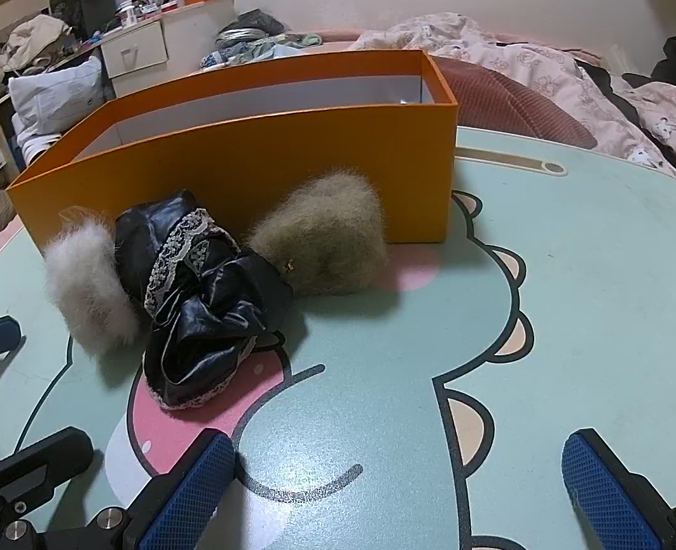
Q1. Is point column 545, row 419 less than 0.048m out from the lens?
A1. no

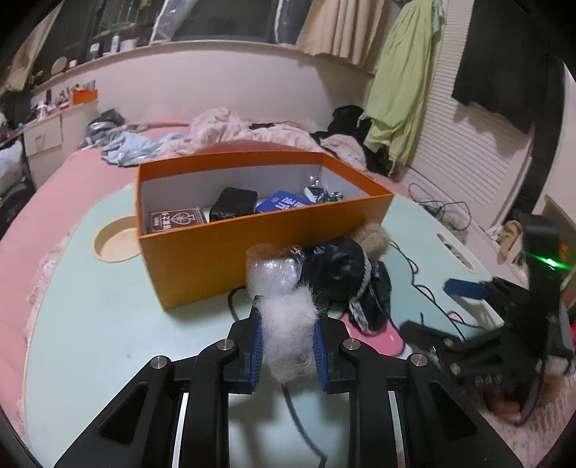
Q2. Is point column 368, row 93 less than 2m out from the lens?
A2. yes

